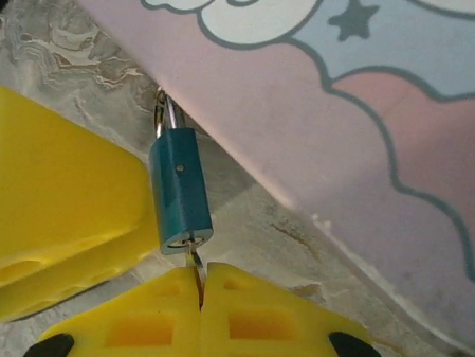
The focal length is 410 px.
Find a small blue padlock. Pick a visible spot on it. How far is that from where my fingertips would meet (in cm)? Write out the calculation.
Where the fingertips would meet: at (200, 288), depth ≈ 9.3 cm
Small blue padlock: at (181, 204), depth ≈ 8.8 cm
Ahead = object depth - fingertip depth = 8.8 - 9.3 = -0.5 cm
Right of the fingertips ≈ -0.4 cm
Down from the fingertips ≈ -2.0 cm
Straight-line distance = √(ahead² + right² + down²) = √((-0.5)² + (-0.4)² + (-2.0)²) = 2.1 cm
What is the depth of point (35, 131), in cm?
7.9
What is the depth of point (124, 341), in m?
0.073
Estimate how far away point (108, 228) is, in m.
0.084
